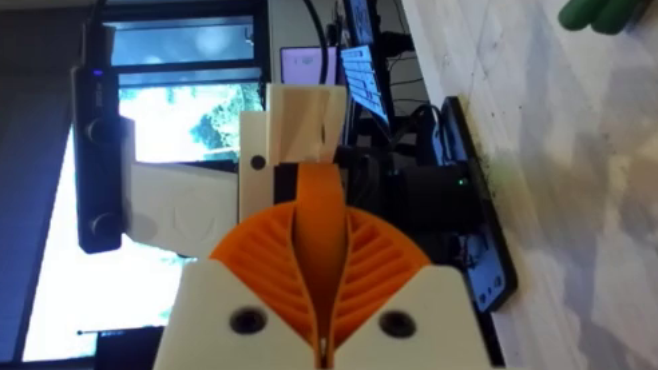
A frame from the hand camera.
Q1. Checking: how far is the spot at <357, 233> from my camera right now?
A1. Depth: 0.15 m.

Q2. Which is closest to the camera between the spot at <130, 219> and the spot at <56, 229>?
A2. the spot at <130, 219>

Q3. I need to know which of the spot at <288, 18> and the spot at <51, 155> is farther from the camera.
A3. The spot at <288, 18> is the more distant one.

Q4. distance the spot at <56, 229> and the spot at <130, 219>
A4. Around 2.47 m.

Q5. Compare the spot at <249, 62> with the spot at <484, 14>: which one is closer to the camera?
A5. I'd say the spot at <484, 14>.

